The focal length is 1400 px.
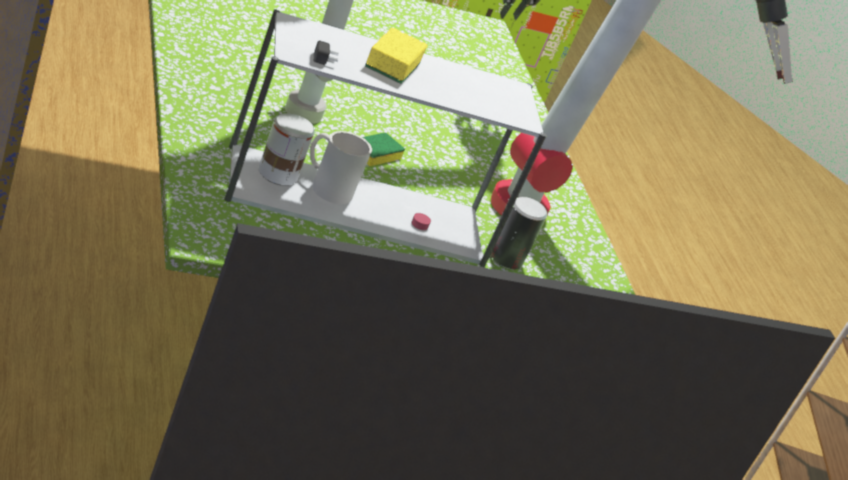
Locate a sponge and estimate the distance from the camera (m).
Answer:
(383, 149), 2.682 m

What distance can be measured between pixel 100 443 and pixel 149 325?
403 millimetres

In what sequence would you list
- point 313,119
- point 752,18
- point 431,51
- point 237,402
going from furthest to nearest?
point 752,18 → point 431,51 → point 313,119 → point 237,402

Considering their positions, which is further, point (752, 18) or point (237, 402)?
point (752, 18)

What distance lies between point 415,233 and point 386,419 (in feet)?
1.892

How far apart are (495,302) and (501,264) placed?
2.061 feet

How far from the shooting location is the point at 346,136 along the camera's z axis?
250.6 cm

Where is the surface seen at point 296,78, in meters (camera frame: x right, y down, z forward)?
(-0.259, -0.329, 2.847)

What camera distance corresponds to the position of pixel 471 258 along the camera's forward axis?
2.511 metres

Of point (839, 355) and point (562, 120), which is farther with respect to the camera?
point (839, 355)

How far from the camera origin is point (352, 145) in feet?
8.253

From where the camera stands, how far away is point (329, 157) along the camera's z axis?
8.076 feet

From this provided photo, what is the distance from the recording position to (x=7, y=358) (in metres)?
2.874

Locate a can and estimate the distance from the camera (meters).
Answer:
(519, 234), 2.494 meters

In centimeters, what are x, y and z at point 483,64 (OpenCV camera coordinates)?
(13.7, -40.4, 321.9)

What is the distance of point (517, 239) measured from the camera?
2.500m

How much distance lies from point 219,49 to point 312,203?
1.734 ft

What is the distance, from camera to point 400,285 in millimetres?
1857

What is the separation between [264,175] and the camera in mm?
2476
